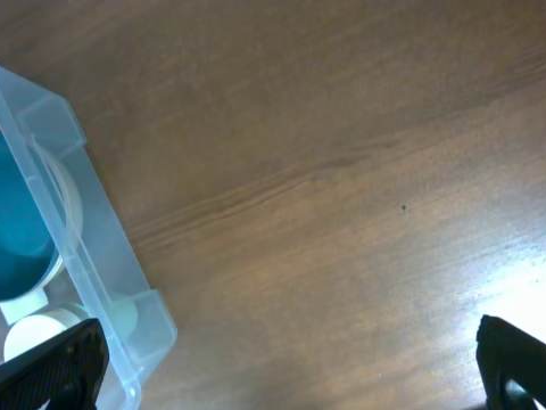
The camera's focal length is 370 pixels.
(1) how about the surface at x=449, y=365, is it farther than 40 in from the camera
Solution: no
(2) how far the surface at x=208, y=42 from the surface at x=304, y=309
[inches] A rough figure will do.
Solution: 13 in
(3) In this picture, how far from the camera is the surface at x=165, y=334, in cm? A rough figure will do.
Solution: 45 cm
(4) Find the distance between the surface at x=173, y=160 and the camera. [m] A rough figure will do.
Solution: 0.46 m
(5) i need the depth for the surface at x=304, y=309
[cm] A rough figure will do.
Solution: 44 cm
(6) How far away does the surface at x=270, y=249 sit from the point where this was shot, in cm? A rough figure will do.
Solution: 44 cm
